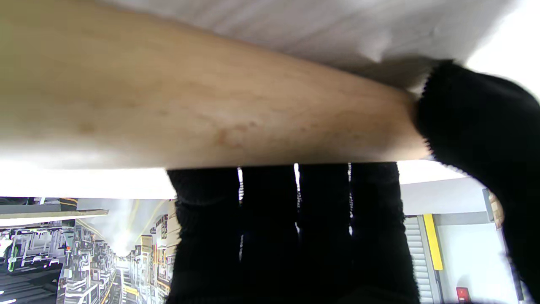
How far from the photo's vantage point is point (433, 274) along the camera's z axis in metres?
0.578
